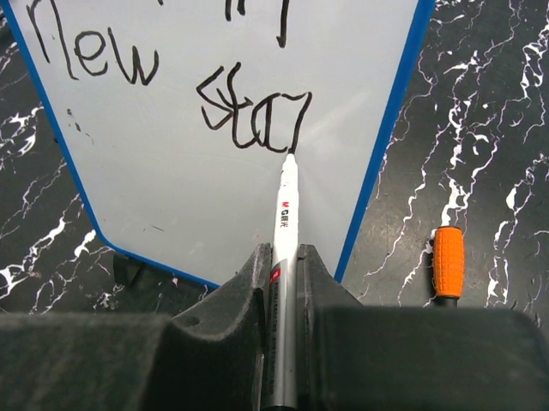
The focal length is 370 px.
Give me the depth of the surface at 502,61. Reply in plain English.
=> From where the picture was taken, the surface at 502,61 is about 445 millimetres away.
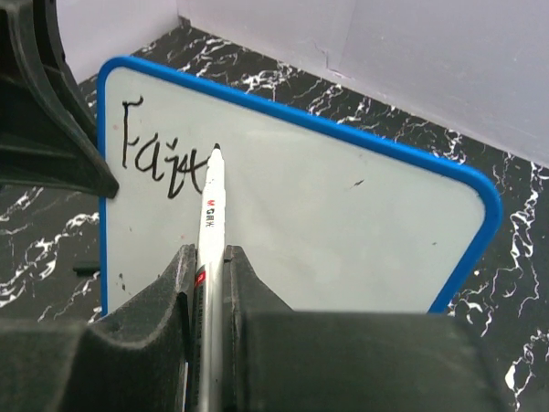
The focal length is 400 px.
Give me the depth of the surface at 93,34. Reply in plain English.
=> From where the picture was taken, the surface at 93,34 is about 712 millimetres away.
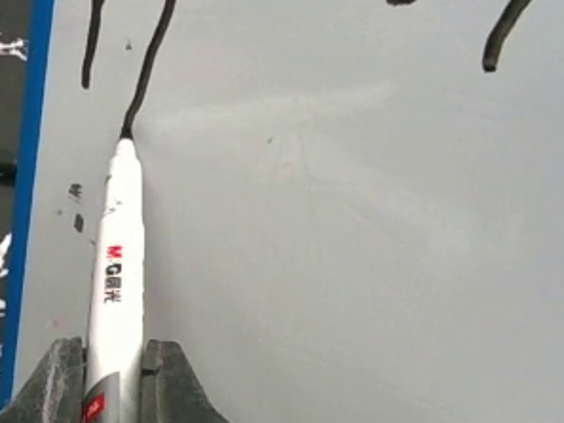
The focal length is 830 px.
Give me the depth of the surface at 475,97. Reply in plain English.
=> From where the picture was taken, the surface at 475,97 is about 154 millimetres away.
